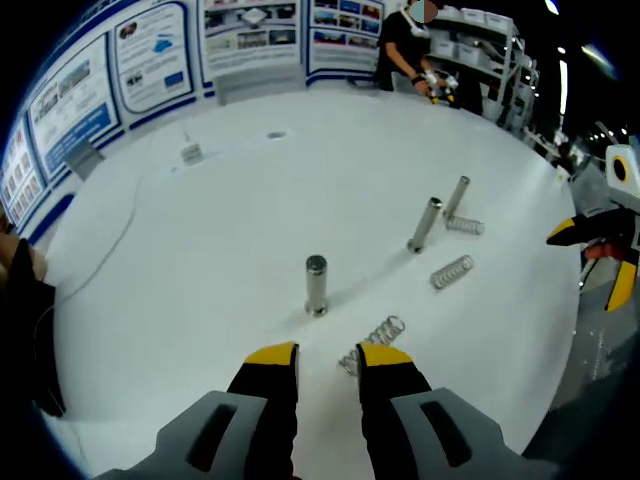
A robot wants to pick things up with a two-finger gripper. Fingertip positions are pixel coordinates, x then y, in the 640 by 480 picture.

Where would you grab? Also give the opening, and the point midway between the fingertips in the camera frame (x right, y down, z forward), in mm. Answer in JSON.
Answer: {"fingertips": [[441, 258], [462, 287]], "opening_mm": 36, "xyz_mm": [120, 26, 172]}

